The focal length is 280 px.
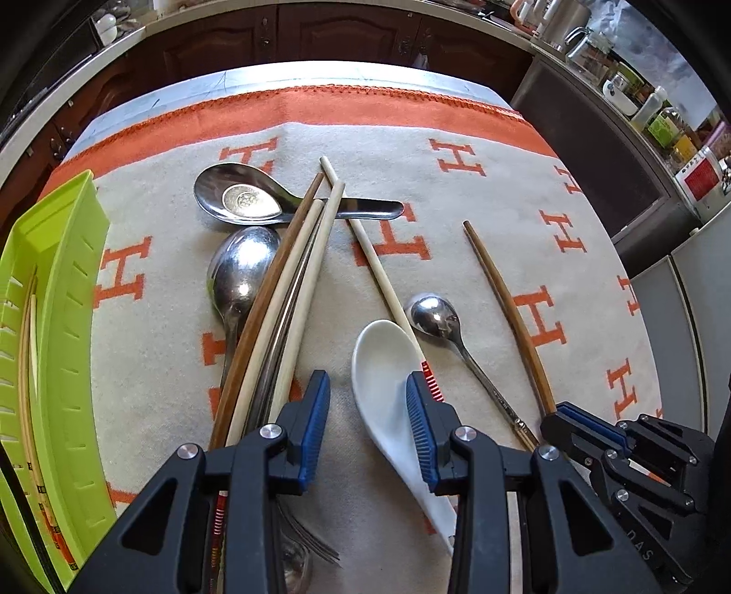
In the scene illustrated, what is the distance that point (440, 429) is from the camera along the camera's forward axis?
0.081m

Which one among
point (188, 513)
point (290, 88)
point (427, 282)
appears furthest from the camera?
point (290, 88)

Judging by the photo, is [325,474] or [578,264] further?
[578,264]

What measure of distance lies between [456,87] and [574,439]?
437mm

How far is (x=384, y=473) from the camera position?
11.5 cm

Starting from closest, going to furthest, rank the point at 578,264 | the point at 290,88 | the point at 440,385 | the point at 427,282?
the point at 440,385 < the point at 427,282 < the point at 578,264 < the point at 290,88

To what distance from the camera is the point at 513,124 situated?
26.9 centimetres

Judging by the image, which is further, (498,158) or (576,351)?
(498,158)

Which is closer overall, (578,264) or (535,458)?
(535,458)

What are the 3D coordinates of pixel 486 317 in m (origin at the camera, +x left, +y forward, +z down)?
(-0.072, 0.153, 0.004)

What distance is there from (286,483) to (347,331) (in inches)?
3.27

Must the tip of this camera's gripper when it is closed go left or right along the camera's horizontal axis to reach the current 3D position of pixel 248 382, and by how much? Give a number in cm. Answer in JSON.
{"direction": "left", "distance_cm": 4.6}

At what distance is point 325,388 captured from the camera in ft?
0.353

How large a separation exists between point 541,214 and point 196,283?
0.267 m

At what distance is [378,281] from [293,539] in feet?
0.453

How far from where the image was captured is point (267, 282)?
0.395ft

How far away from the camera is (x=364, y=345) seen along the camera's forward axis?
0.405 ft

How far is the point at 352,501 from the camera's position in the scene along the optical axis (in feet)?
0.353

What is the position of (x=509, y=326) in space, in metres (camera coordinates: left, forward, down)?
(-0.089, 0.154, 0.010)

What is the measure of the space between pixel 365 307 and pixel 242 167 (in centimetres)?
11.7

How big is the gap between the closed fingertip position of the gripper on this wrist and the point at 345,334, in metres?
0.025

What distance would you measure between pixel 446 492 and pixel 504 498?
0.020 meters

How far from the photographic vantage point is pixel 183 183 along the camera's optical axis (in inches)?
6.20

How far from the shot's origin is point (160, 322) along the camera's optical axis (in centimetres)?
12.3

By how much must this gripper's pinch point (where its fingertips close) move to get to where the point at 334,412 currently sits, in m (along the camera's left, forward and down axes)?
(0.013, -0.008, 0.012)

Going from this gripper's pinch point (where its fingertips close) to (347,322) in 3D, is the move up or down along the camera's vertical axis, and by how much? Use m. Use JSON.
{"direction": "up", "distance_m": 0.029}

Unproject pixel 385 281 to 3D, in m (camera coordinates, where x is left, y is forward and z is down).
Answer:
(-0.012, 0.147, -0.015)
